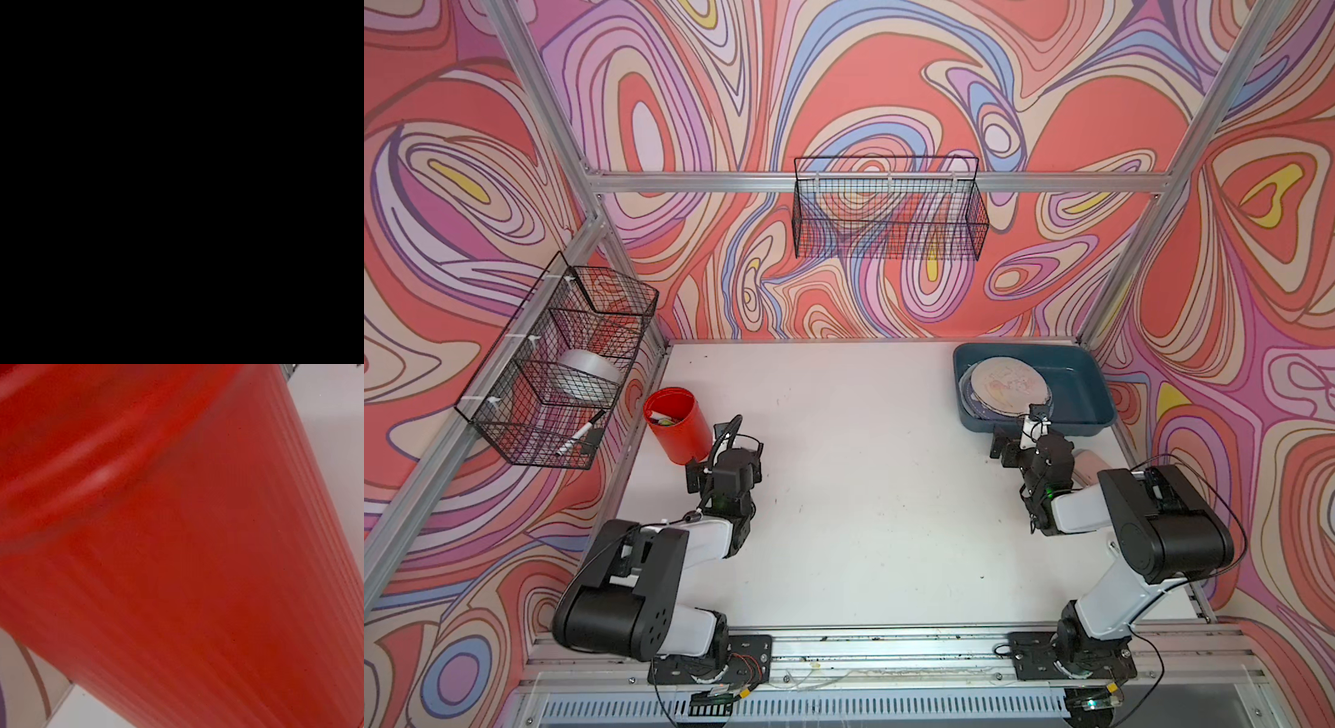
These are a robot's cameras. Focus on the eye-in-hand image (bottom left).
- how far is it the red cup seen at (124, 536) to the surface at (122, 407)
No need to be exact. Tell me briefly.
- Somewhere around 1 in.
- Can you tell me whether the surface at (122, 407) or the surface at (224, 570) is closer to the camera? Answer in a sentence.
- The surface at (122, 407) is the nearer one.
- In the actual world, the surface at (186, 586) is how far from the surface at (260, 524)? No need to be exact. Tell me briefly.
- Approximately 1 in.
- Estimate the camera's range to the red cup seen at (124, 536). No need to be exact. Tell me briefly.
- Close to 4 in.
- Range to the surface at (61, 375)? No need to be exact. Answer in a sentence.
- The camera is 4 in from the surface at (61, 375).
- Compute the depth of the surface at (228, 546) in camera coordinates. No need to be exact. Tell me briefly.
- Close to 5 in.
